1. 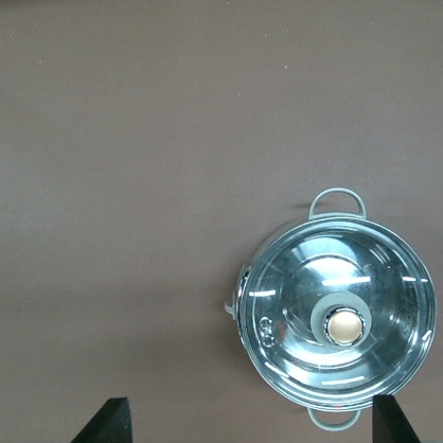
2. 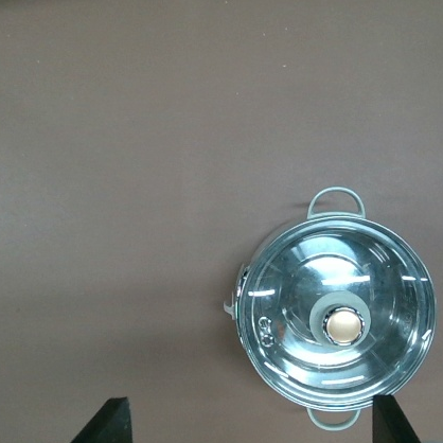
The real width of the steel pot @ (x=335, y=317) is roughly 24.7 cm.
